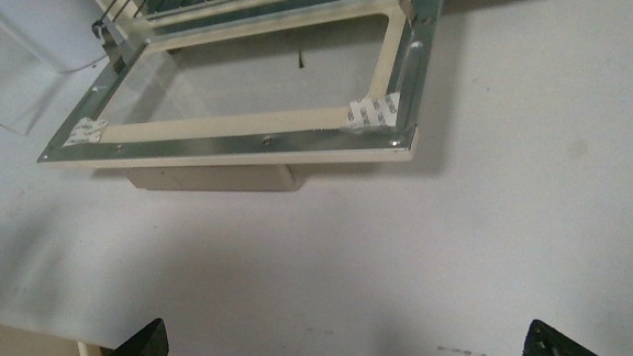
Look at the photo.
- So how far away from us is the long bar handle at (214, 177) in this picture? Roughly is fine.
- 11 inches
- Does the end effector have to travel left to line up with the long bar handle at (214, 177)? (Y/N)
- Y
